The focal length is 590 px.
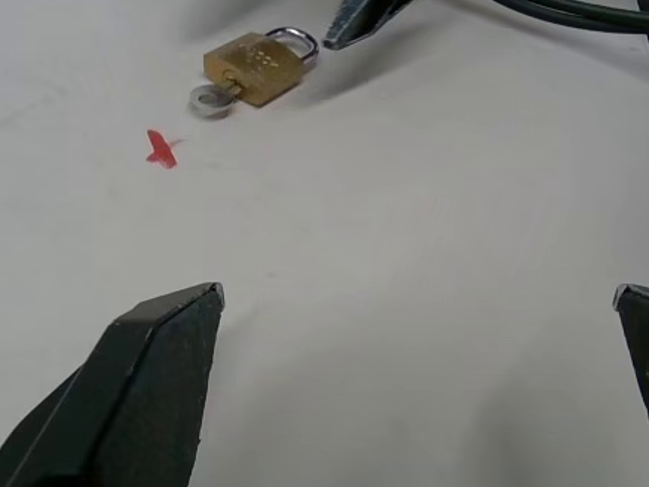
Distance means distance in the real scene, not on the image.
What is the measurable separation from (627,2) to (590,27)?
0.067 metres

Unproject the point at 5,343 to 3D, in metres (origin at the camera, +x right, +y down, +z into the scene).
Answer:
(-0.060, 0.019, 0.114)

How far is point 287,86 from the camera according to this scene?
0.183 metres

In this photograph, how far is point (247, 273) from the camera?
0.439 ft

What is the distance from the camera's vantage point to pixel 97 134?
157 millimetres

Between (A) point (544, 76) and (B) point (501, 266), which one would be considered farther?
(A) point (544, 76)

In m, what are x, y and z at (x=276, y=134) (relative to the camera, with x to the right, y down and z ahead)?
(-0.013, -0.031, 0.168)

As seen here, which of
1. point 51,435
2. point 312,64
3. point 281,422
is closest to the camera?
point 51,435

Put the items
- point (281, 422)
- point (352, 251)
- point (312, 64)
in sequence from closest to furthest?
1. point (281, 422)
2. point (352, 251)
3. point (312, 64)

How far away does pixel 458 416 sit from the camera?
0.117 meters

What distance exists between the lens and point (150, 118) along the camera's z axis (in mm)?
165

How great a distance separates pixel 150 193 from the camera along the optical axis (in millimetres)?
146

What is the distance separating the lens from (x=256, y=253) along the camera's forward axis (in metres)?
0.139

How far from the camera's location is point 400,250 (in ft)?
0.480

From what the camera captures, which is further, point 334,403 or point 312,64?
point 312,64

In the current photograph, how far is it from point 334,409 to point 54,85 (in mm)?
118

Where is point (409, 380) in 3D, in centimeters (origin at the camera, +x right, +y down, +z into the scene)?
(1.8, 2.9, 12.1)

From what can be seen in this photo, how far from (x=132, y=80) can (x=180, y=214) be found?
0.175ft

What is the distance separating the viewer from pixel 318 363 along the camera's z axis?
0.121 m

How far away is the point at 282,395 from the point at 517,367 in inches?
2.03

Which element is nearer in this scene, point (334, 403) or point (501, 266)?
point (334, 403)

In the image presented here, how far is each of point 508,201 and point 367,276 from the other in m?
0.054

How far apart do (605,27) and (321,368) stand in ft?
0.648
